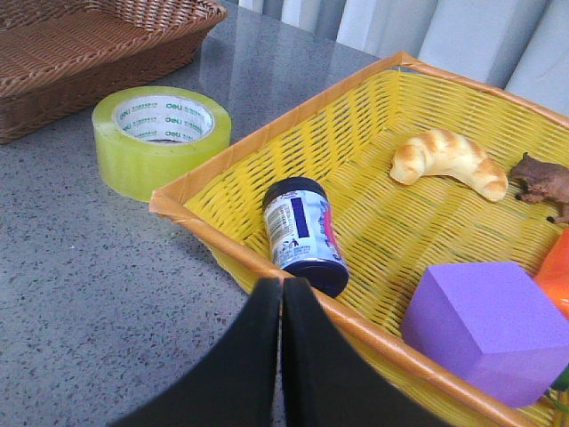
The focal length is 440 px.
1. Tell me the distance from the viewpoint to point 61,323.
About 26.6 cm.
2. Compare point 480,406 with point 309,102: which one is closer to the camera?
That's point 480,406.
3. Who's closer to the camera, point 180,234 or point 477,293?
Point 477,293, I think.
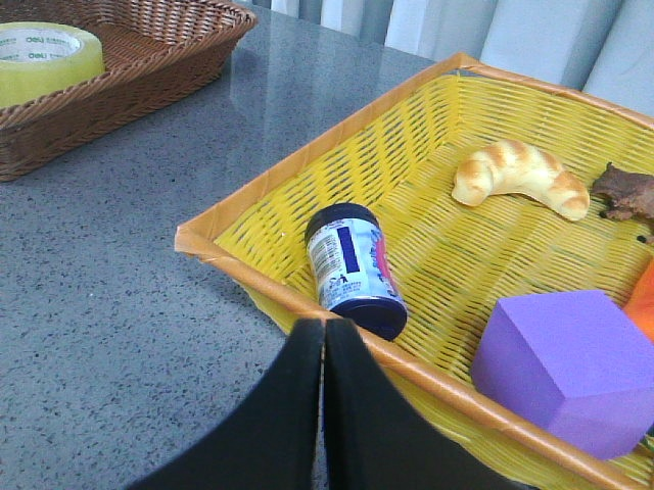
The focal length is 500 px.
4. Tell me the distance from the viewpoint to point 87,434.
About 24.8 cm.
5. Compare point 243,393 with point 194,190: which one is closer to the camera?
That's point 243,393.
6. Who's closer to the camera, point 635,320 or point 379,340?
Point 379,340, I think.
